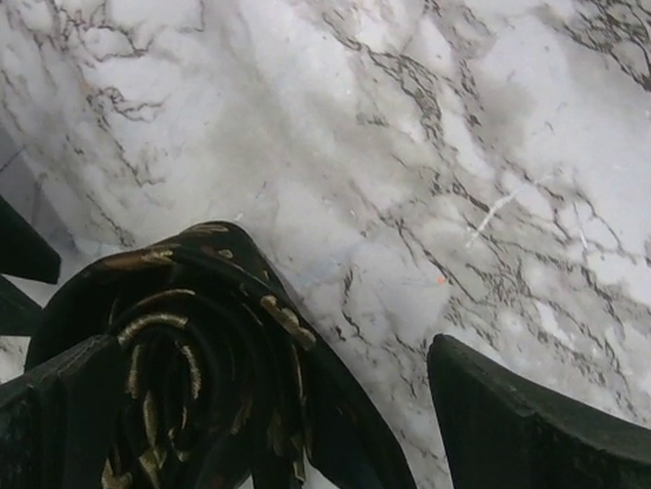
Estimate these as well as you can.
Depth estimate for the surface at (505,182), please. I need it in centimeters.
Answer:
21.0cm
Range to the surface at (76,179)? I need it in centimeters.
Answer:
23.7cm
Quick one: depth of the surface at (258,77)? I need it in centimeters.
Answer:
22.4cm
How far does the surface at (552,343) lie from the point of view of this shot? I need it in centimeters.
Answer:
20.7cm
